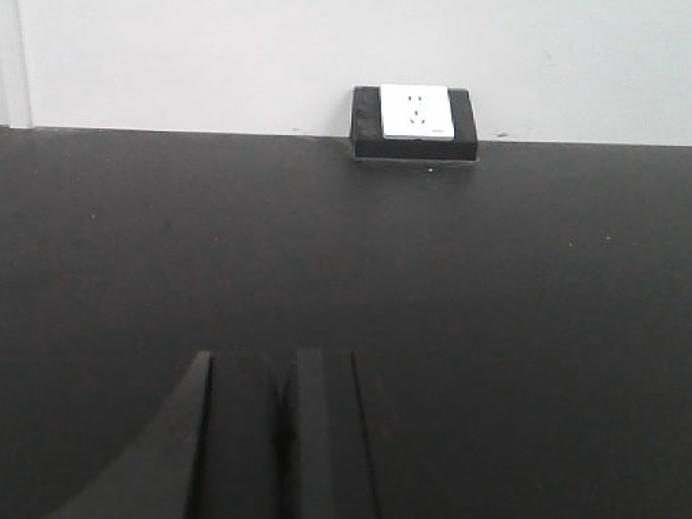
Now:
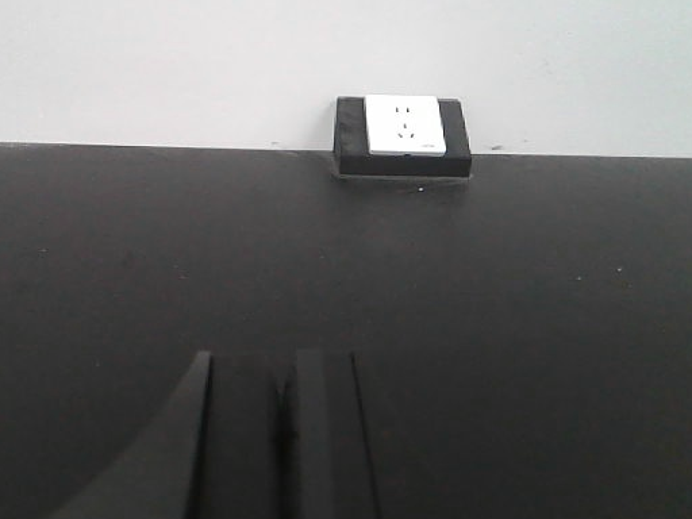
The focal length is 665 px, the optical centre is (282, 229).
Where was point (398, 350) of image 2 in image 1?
[402, 301]
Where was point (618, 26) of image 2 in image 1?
[618, 21]
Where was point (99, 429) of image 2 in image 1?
[147, 354]
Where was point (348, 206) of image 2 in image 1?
[362, 184]
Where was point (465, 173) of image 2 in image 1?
[472, 157]
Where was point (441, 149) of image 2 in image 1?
[450, 134]
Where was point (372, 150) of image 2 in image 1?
[385, 135]
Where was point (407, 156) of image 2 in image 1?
[418, 140]
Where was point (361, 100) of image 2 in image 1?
[376, 89]
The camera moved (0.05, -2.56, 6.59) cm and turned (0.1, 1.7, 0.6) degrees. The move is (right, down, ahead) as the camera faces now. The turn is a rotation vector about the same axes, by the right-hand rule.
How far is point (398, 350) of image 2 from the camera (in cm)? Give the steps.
Match in image 1: (402, 301)
Lens distortion: small
With the camera's turn undone = (402, 301) rotated by (-0.1, -1.7, -0.6) degrees = (382, 301)
Parallax in y = 301 − 350 = -49 px
Pixels from centre = 301 − 229 = 72 px
Depth = (focal length × move down − pixels from centre × move ahead) / parallax = (665 × (-2.56) − 72 × 6.59) / (-49) = (-1702.4 − 474.48) / (-49) = -2176.88 / (-49) = 44.4 cm
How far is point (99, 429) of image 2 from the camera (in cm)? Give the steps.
Match in image 1: (147, 354)
Lens distortion: small
With the camera's turn undone = (147, 354) rotated by (-0.1, -1.7, -0.6) degrees = (128, 358)
Parallax in y = 358 − 429 = -71 px
Pixels from centre = 358 − 229 = 129 px
Depth = (focal length × move down − pixels from centre × move ahead) / parallax = (665 × (-2.56) − 129 × 6.59) / (-71) = (-1702.4 − 850.11) / (-71) = -2552.51 / (-71) = 36.0 cm
